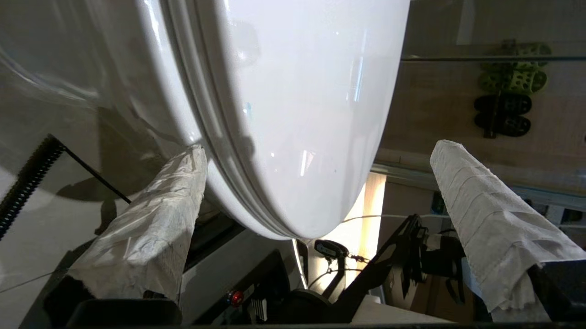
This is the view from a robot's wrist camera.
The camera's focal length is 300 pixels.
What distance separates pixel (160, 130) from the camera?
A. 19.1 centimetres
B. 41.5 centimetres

A

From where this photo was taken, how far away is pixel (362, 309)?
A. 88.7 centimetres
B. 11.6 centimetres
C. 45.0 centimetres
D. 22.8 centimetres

C

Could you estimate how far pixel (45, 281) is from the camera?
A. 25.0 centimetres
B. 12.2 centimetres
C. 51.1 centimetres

C

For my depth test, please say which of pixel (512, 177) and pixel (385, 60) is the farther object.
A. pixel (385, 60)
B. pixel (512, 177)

B

